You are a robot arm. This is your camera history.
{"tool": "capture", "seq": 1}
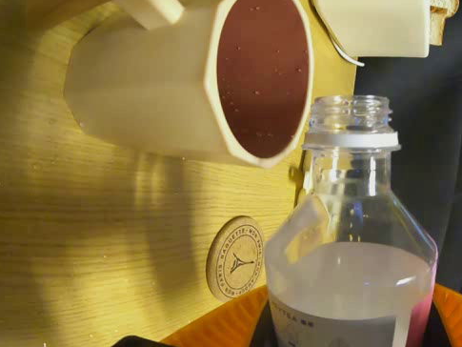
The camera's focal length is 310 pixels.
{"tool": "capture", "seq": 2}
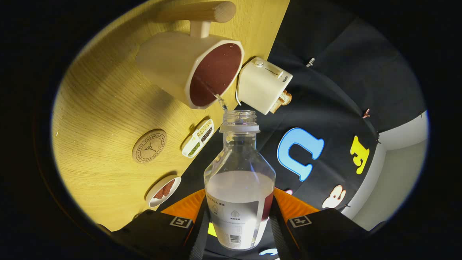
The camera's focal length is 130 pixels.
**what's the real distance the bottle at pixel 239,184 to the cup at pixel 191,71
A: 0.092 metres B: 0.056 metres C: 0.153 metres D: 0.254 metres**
A

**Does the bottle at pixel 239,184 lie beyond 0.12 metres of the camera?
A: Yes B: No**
B

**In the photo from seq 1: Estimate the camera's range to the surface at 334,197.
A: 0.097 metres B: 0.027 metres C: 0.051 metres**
A

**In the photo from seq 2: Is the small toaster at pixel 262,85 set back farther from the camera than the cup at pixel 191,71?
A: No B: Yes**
B

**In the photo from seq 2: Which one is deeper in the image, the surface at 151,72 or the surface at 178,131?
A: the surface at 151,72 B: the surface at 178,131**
B

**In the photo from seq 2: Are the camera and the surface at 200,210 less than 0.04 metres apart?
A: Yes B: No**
B

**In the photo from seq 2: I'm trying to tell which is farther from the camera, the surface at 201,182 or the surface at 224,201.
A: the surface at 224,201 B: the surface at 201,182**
B

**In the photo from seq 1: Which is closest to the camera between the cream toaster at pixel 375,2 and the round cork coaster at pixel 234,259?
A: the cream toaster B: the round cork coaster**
B

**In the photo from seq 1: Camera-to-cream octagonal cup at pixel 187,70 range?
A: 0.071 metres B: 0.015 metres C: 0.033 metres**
A

